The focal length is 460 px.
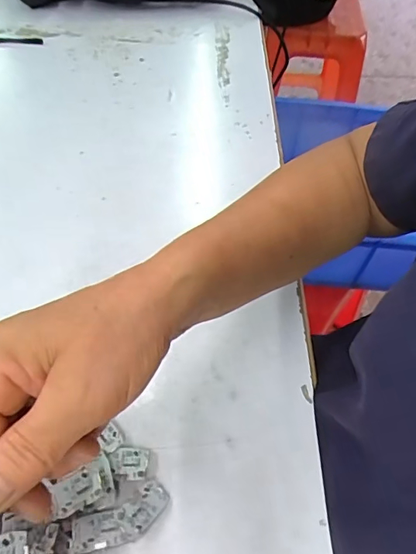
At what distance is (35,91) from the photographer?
48.9cm

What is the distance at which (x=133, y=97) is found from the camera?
1.608 ft

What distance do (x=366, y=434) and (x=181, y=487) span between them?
0.393 feet

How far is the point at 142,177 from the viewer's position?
43.9 centimetres

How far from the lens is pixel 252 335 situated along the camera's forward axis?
0.343 meters

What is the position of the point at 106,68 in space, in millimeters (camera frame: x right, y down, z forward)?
(-117, -241, 520)

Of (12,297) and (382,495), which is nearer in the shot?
(382,495)

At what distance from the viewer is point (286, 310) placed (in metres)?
0.359

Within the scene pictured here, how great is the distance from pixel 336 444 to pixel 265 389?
0.064m

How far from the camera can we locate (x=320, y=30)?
122.4cm

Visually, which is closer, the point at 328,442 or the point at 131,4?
the point at 328,442

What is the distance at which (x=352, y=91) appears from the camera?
136.1cm

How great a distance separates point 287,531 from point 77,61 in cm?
50.6

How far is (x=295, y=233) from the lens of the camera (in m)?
0.276

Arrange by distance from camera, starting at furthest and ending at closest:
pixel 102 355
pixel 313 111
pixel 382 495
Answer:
pixel 313 111
pixel 382 495
pixel 102 355

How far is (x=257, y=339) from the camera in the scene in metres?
0.341

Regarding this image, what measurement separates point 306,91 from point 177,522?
5.427 ft

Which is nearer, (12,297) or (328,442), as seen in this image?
(328,442)

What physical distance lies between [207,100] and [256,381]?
0.314 m

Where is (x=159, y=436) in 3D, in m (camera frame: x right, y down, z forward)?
(-0.031, 0.103, 0.307)

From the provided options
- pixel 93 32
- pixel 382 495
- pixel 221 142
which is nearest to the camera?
pixel 382 495

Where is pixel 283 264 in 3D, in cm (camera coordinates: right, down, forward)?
(4.7, -0.8, 28.5)

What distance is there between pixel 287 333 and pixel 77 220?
203mm
